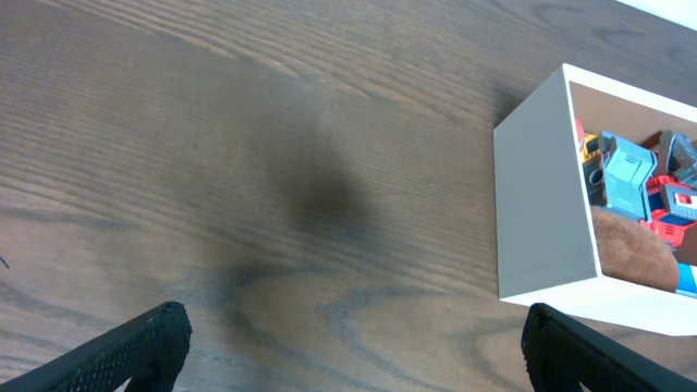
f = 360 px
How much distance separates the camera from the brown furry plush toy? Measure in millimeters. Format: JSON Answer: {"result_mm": 268}
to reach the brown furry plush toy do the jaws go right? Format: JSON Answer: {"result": true}
